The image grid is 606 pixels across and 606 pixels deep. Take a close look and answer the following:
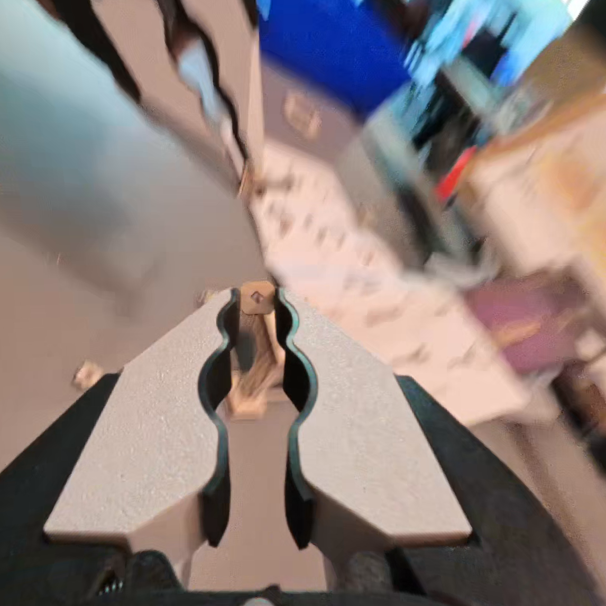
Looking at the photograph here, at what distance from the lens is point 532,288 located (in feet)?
1.365

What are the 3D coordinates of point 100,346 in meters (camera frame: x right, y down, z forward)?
(-0.107, 0.023, 0.211)

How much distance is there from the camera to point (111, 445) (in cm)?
7.2

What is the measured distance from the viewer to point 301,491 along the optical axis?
69mm

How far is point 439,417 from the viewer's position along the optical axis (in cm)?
8.5

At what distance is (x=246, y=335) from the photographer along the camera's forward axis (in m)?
0.290

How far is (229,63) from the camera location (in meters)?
0.202

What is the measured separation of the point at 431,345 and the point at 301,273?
0.399 ft

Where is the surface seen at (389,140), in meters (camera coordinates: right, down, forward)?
(0.151, -0.293, 0.824)

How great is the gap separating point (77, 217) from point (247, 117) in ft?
0.403

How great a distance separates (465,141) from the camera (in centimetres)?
208.5

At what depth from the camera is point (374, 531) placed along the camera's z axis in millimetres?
63

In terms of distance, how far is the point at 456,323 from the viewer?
1.263 ft

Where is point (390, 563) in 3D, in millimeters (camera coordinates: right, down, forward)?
(12, 38, 61)
